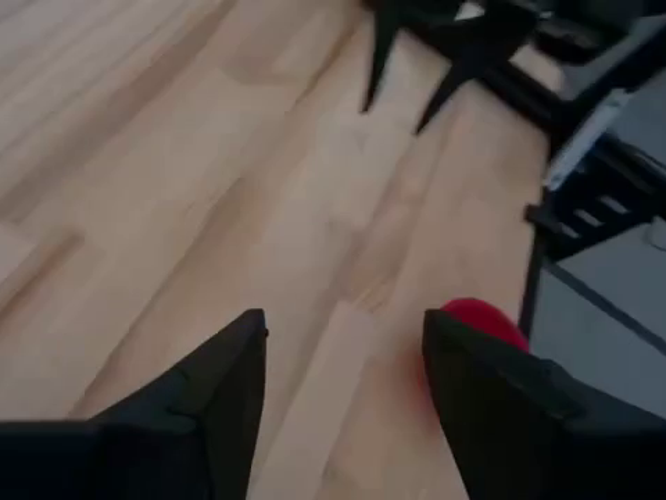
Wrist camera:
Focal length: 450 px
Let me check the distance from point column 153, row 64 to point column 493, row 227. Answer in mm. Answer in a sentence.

It comes to 422 mm.

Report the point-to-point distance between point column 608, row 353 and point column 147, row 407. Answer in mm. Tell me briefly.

About 2028 mm.

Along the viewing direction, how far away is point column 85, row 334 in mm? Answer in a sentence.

I'd estimate 317 mm.

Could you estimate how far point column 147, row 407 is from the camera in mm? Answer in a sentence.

Its depth is about 60 mm.

